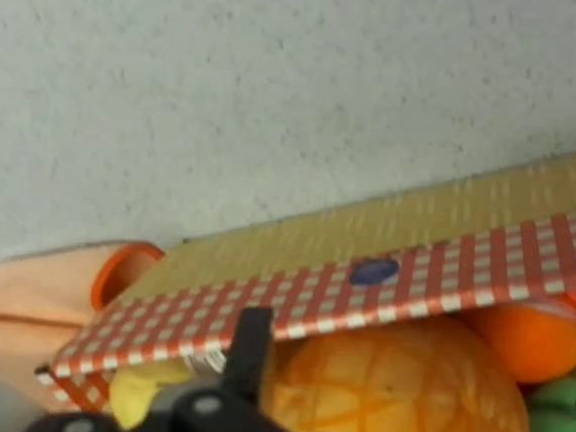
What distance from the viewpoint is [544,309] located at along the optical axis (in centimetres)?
27.7

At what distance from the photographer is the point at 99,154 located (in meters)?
0.34

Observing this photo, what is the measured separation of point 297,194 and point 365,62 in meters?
0.07

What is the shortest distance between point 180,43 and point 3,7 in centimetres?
7.2

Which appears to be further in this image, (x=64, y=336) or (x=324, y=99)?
(x=64, y=336)

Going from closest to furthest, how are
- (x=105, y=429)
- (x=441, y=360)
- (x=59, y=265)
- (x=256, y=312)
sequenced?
(x=105, y=429), (x=256, y=312), (x=441, y=360), (x=59, y=265)

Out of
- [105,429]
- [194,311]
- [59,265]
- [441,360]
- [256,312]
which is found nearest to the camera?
[105,429]

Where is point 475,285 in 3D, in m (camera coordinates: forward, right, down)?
(0.228, 0.059, 0.022)

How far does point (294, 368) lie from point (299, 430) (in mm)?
23

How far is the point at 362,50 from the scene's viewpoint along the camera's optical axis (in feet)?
0.94

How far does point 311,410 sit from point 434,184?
127 mm

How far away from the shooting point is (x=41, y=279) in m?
0.39

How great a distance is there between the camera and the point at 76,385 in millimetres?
294

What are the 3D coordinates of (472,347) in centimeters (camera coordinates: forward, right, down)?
(26.1, 6.7, 4.7)

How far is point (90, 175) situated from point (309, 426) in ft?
0.57

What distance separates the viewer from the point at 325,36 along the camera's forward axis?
0.29 m

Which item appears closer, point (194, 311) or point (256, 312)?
point (256, 312)

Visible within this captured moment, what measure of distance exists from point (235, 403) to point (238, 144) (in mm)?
218

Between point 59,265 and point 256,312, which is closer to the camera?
point 256,312

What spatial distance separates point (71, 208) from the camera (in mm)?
364

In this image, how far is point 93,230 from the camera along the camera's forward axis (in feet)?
1.22

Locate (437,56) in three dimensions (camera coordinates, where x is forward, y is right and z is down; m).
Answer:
(0.284, 0.058, -0.061)

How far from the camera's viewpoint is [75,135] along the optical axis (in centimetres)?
33.6
